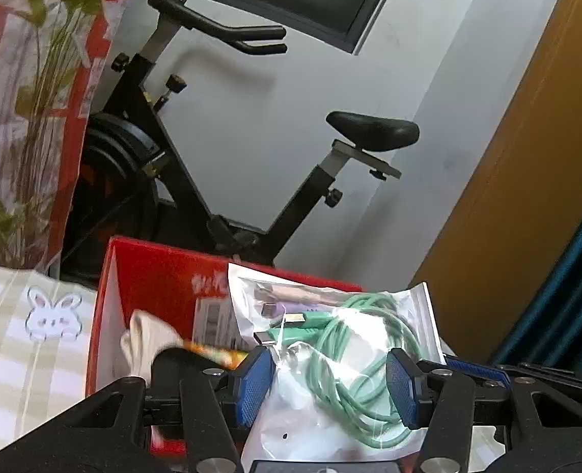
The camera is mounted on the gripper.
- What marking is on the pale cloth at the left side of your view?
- A white bunny face
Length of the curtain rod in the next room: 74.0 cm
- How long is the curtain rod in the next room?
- The curtain rod in the next room is 74.0 cm long.
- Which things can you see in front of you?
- Plastic bag, green cord, red box, exercise bike, patterned cloth
- how much further is the point at (146, 277) than the point at (141, 343) from the cam
Measure in centimetres. Tell me briefly.
- Roughly 11.1 cm farther from the camera.
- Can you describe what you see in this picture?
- My gripper with blue fingertips is at a clear plastic bag holding a coiled green cord, in front of an open red box of items, with an exercise bike behind.
